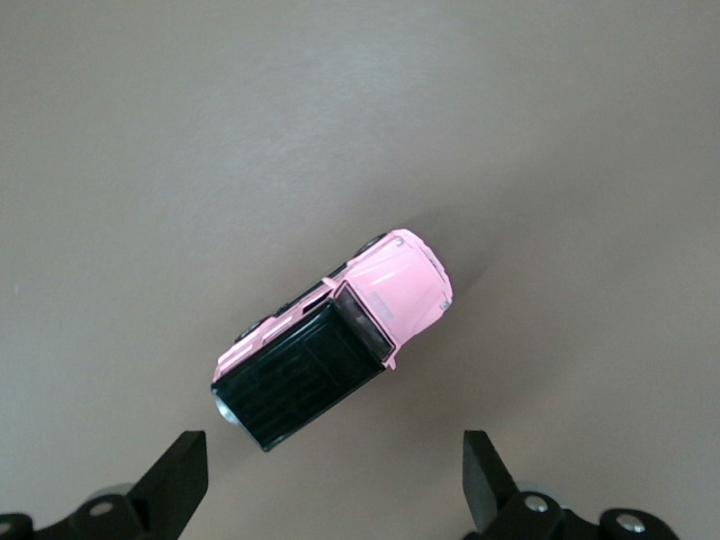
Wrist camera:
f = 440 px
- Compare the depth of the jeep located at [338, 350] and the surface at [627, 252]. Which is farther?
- The surface at [627, 252]
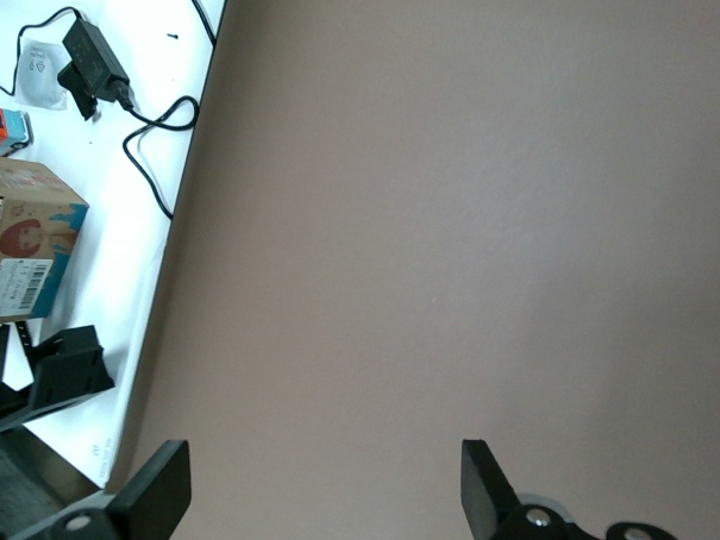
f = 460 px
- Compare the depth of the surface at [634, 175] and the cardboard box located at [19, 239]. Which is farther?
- The cardboard box located at [19, 239]
